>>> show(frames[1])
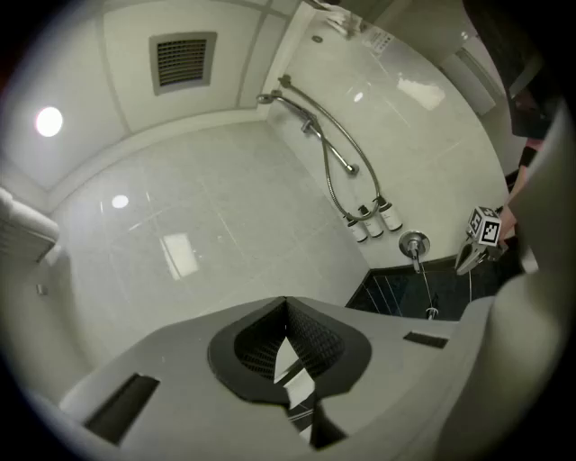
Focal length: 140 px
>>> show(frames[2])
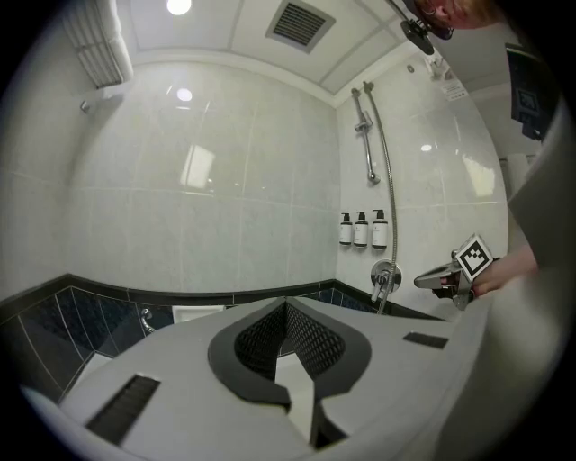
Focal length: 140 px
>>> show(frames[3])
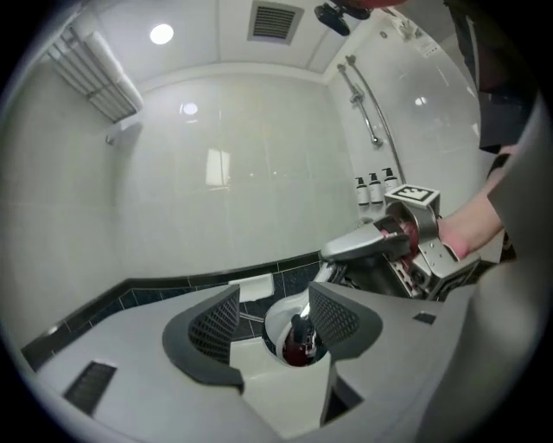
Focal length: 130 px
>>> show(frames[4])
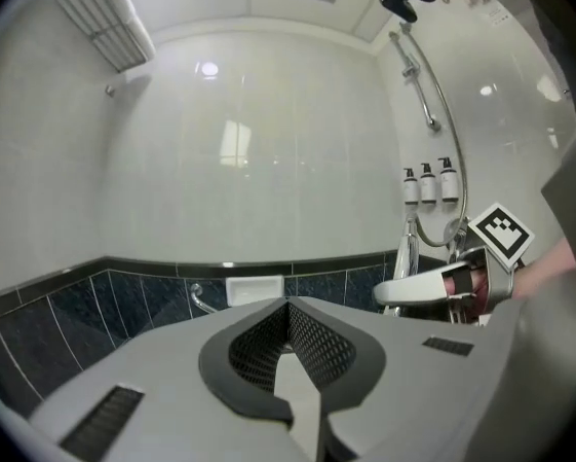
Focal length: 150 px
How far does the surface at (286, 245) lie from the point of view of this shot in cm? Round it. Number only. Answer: 61
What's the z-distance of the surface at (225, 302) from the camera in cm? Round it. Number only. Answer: 60
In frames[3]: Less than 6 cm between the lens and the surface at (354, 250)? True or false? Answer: false
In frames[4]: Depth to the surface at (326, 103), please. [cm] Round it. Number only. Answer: 57
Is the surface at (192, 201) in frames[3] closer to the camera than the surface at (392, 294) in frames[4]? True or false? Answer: false
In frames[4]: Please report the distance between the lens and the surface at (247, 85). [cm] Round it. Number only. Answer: 50
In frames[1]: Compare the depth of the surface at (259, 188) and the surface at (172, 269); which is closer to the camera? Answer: surface at (172, 269)
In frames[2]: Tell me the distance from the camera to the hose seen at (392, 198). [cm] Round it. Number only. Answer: 50
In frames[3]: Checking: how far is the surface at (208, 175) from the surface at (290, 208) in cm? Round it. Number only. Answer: 44
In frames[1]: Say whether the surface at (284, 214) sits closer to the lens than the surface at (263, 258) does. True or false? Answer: false
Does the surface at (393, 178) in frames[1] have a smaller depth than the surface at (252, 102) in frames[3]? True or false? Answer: true
